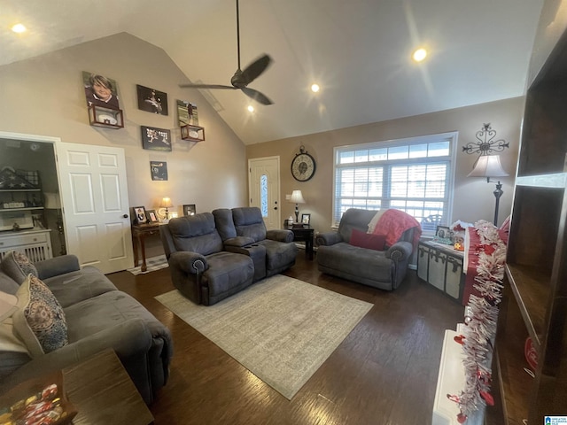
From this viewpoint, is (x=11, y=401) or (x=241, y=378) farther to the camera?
(x=241, y=378)

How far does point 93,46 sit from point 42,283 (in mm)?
3900

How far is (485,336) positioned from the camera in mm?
993

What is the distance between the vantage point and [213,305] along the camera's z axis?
2.73 meters

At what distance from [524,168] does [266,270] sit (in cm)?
303

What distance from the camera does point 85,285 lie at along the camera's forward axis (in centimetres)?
213

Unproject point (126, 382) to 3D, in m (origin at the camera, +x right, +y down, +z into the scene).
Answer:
(-0.66, 0.72, 0.97)

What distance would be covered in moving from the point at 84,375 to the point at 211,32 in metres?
4.32

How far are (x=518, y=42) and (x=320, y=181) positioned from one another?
3191 millimetres

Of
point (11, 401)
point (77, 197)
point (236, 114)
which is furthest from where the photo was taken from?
point (236, 114)

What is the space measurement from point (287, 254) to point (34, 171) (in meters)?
4.58

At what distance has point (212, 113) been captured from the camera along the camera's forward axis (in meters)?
5.22

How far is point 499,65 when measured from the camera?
2652 millimetres

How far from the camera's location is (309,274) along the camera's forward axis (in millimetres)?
3660

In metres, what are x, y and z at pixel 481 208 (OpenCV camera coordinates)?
(2.77, -0.06, 3.21)

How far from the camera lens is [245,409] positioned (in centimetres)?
149

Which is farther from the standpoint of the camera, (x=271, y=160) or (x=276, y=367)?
(x=271, y=160)

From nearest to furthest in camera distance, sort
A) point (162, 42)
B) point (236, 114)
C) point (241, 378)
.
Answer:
point (241, 378), point (162, 42), point (236, 114)

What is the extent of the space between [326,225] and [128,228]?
3.74m

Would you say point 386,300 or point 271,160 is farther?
point 271,160

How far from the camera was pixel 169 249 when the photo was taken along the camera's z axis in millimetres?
3037

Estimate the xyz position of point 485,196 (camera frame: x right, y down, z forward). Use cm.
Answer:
(280, -23, 317)

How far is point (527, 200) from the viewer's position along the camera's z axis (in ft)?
2.69
